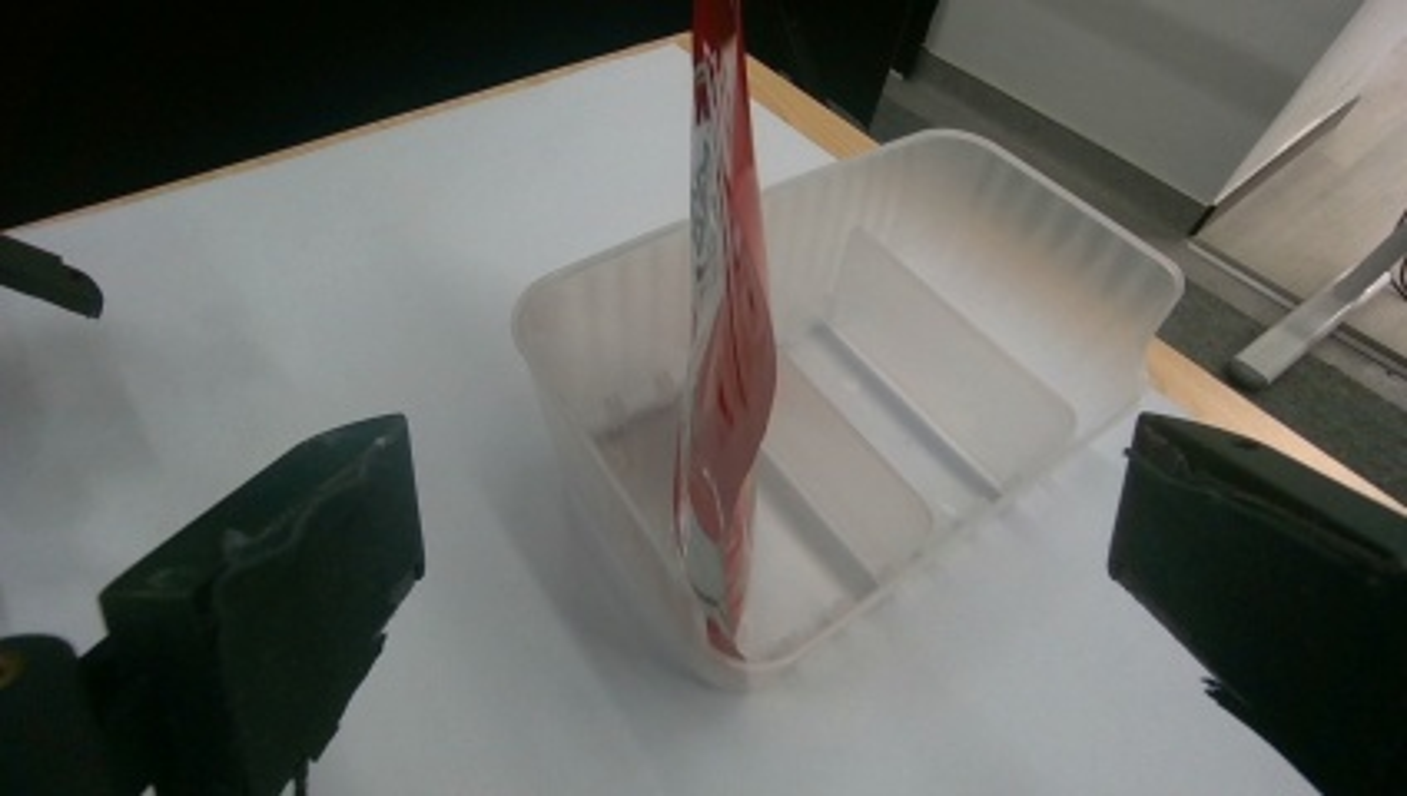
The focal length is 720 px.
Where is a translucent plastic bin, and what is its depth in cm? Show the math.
Location: (920, 383)
Edges: (769, 190), (955, 531)
Size in the image = sqrt((955 - 769)^2 + (531 - 190)^2) = 388 px
Actual size ≈ 16.3 cm
Depth = focal length * actual size / size in the image = 720 * 16.3 / 388 = 30.2 cm
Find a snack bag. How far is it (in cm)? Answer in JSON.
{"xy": [725, 429], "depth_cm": 12.8}
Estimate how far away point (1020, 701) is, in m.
0.263
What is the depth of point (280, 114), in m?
0.718
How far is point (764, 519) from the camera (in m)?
0.300
